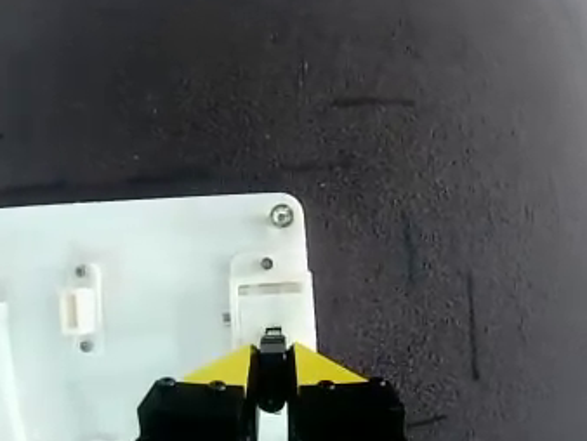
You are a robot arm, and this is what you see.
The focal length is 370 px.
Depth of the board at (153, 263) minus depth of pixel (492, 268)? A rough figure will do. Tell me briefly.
Something like -26 mm.
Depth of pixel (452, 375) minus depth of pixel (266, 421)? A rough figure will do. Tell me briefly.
Something like 21 mm.
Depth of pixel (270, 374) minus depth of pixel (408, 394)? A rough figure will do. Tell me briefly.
Something like -55 mm.
